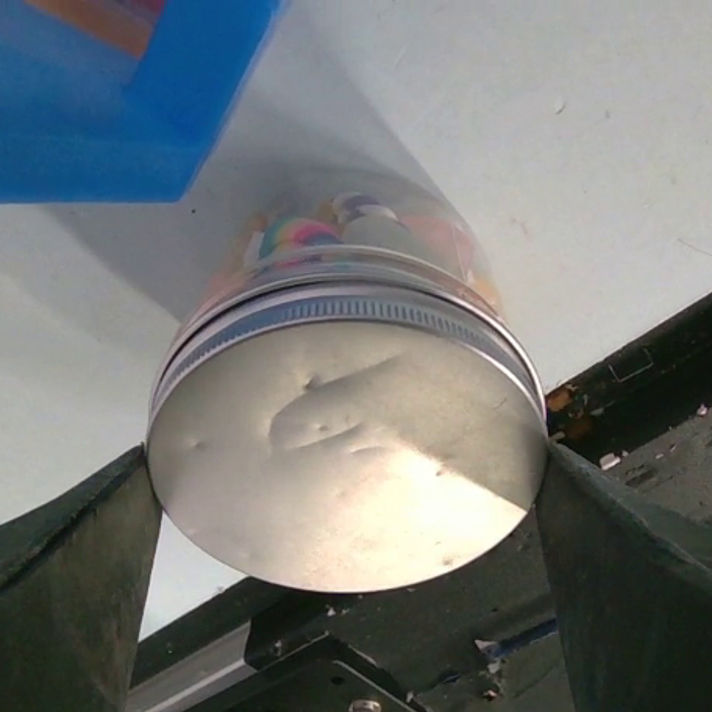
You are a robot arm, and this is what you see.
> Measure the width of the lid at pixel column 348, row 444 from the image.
about 7.6 cm
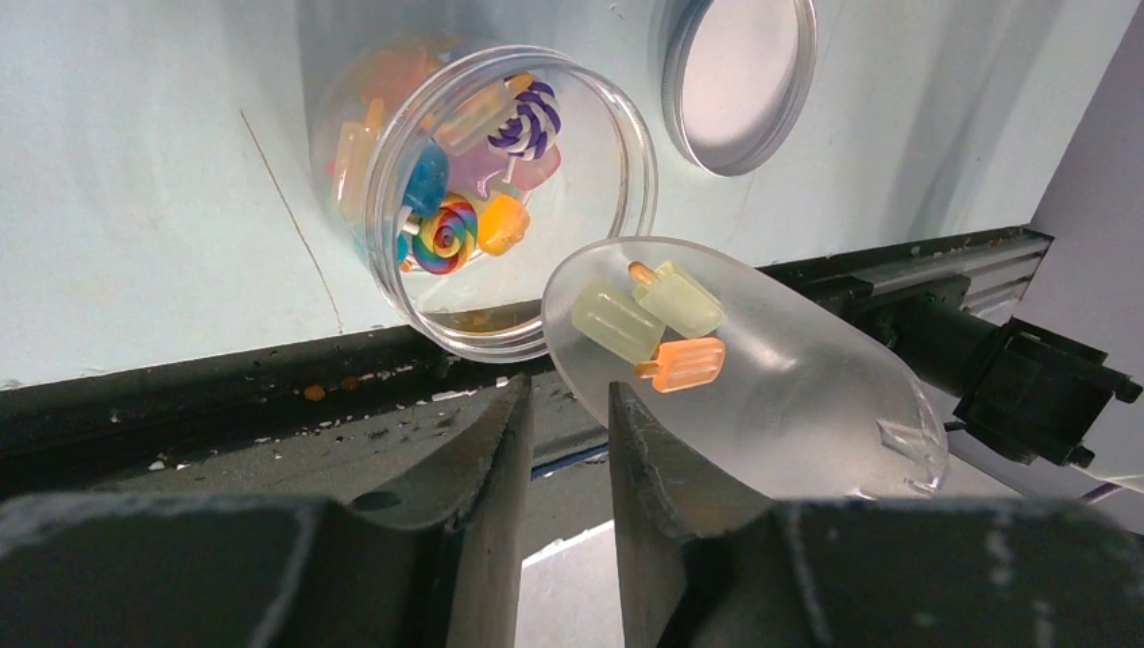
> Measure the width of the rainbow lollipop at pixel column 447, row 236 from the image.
about 2.6 cm
